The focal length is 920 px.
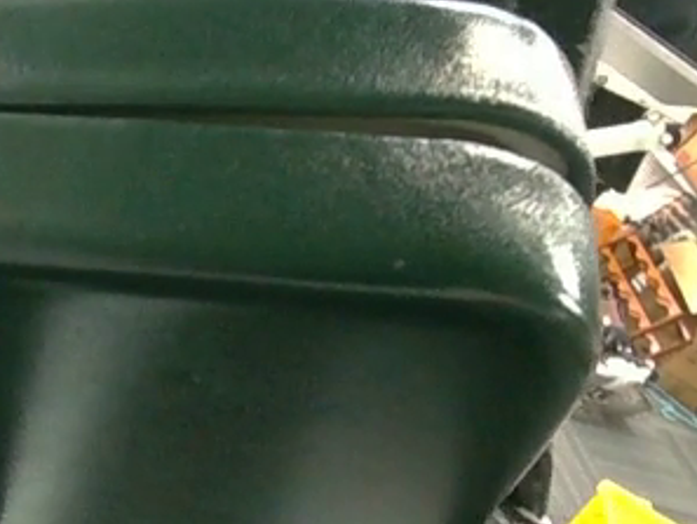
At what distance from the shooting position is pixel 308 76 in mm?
75

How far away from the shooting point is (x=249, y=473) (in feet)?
0.31

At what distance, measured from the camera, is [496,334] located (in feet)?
0.24

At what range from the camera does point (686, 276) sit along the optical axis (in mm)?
4080

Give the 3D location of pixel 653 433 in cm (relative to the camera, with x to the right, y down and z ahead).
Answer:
(116.4, 66.7, 366.6)

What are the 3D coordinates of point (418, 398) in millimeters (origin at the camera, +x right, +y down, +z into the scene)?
(6, 12, 81)

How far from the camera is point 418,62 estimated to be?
0.08 m

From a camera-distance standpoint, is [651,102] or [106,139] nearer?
[106,139]

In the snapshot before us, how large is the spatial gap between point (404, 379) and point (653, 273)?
4.13m

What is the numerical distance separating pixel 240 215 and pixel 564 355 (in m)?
0.03

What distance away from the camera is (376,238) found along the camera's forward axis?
0.07 metres

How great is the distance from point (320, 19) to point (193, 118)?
0.01 meters

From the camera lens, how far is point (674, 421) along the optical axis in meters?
3.88

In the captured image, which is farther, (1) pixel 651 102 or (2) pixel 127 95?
(1) pixel 651 102

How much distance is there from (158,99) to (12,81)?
1.2 cm

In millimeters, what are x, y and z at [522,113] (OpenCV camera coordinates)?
(13, -11, 76)

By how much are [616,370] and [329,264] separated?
3534mm

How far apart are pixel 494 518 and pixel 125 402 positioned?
0.05m

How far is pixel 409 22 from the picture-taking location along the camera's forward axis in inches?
3.10

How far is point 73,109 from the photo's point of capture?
0.07 metres
